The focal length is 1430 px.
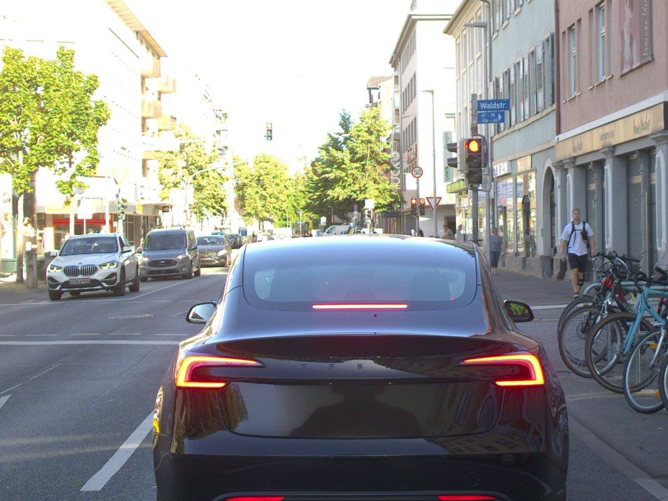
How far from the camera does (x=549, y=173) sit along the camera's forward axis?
43.8 meters

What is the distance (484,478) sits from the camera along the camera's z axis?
18.6ft

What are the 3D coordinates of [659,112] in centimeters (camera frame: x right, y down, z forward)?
(653, -273, 2855)

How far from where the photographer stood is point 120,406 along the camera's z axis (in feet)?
39.9

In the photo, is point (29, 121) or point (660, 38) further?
point (29, 121)

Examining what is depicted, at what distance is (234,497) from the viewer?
5.73 m

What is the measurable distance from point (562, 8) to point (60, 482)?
34.4 metres

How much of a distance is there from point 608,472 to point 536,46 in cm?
3869

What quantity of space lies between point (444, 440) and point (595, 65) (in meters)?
31.4

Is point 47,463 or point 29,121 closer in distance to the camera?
point 47,463

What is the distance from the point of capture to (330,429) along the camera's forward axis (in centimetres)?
569

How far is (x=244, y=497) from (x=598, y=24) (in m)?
31.2

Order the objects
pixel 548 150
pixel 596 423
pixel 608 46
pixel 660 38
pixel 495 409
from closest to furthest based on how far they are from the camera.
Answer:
pixel 495 409 < pixel 596 423 < pixel 660 38 < pixel 608 46 < pixel 548 150

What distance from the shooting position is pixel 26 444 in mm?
10046

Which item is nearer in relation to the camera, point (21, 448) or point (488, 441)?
point (488, 441)

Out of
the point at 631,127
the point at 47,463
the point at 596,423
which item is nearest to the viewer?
the point at 47,463

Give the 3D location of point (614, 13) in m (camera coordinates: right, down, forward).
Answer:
(6.70, -5.62, 34.05)

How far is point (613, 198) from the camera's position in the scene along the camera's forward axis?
35.0 metres

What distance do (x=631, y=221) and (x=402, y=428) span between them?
27330 millimetres

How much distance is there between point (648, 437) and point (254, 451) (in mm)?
5163

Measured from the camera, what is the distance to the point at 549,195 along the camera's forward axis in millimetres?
43768

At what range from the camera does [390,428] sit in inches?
226

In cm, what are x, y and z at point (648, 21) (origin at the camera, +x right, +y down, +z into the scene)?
(652, -473, 2958)
